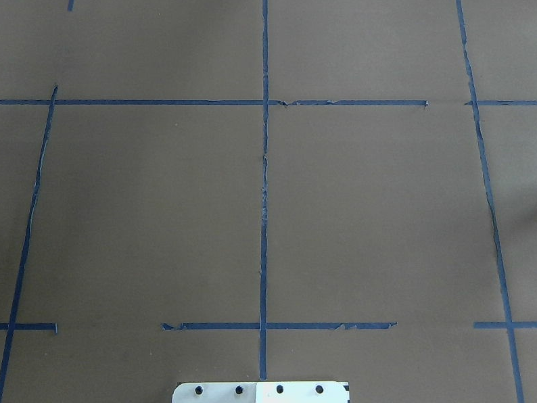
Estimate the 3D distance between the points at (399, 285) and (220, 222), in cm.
32.0
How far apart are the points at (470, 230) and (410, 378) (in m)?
0.268
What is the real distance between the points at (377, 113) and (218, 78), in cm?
31.5
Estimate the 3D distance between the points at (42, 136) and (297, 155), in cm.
47.2
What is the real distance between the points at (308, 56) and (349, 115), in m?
0.152
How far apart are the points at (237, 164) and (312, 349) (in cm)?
33.7
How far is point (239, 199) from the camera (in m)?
0.830
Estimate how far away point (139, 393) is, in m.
0.720
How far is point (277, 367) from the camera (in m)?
0.736
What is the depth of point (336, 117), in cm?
88.9
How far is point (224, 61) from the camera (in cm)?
93.2
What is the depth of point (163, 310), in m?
0.764
